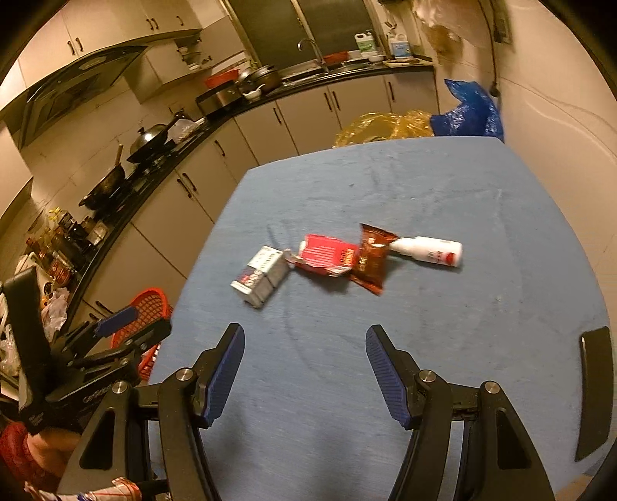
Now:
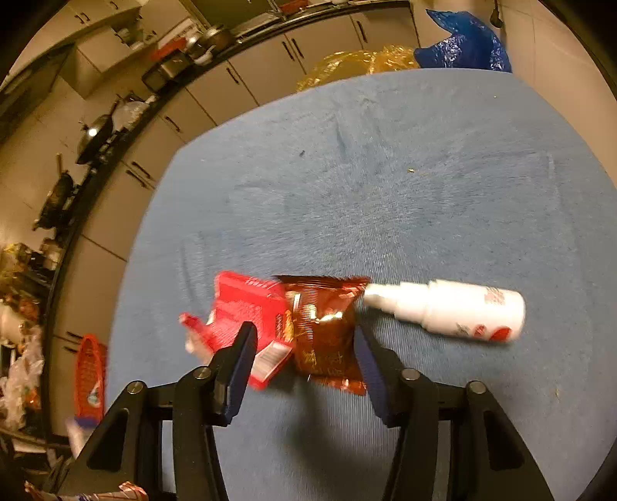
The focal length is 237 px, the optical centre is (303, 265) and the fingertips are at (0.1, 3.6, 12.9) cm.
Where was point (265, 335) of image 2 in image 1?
[335, 261]
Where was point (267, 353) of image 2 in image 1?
[337, 266]
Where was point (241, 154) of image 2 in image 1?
[309, 180]
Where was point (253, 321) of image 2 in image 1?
[329, 254]
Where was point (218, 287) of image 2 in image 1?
[307, 240]
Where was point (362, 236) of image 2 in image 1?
[384, 225]
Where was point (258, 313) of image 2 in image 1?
[332, 252]
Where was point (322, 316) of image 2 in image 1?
[376, 243]
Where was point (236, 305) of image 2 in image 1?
[319, 248]
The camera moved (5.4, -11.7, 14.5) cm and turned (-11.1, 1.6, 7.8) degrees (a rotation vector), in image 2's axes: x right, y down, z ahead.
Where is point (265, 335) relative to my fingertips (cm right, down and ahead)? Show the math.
Match in image 1: (335, 261)
Lens distortion: small
Corrected for the turn = (335, 261) rotated by (11.1, -1.6, -7.8) degrees = (325, 211)
Disparity in y = 211 - 335 = -124 px
Pixels from centre = 211 - 265 = -54 px
Depth = (focal length * move down - pixels from centre * move ahead) / disparity = (237 * (-11.7) - (-54) * 14.5) / (-124) = (-2772.9 - (-783)) / (-124) = -1989.9 / (-124) = 16.0 cm
Right of the camera: about -2.7 cm
Down from the camera: about 4.9 cm
Offset = (right, down, depth) - fingertips = (-2.7, 4.9, 16.0) - (0.1, 3.6, 12.9) = (-2.8, 1.3, 3.1) cm
If I closed now, would that point be between the fingertips? no
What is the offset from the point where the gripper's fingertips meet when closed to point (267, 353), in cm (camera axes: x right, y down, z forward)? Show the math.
Match in image 1: (337, 266)
Lens distortion: small
Corrected for the turn = (337, 266) rotated by (11.1, -1.6, -7.8) degrees = (328, 215)
Disparity in y = 215 - 353 = -138 px
Pixels from centre = 215 - 265 = -50 px
Depth = (focal length * move down - pixels from centre * move ahead) / disparity = (237 * (-11.7) - (-50) * 14.5) / (-138) = (-2772.9 - (-725)) / (-138) = -2047.9 / (-138) = 14.8 cm
Right of the camera: about -2.4 cm
Down from the camera: about 5.8 cm
Offset = (right, down, depth) - fingertips = (-2.4, 5.8, 14.8) - (0.1, 3.6, 12.9) = (-2.5, 2.2, 1.9) cm
If I closed now, would that point be between the fingertips? no
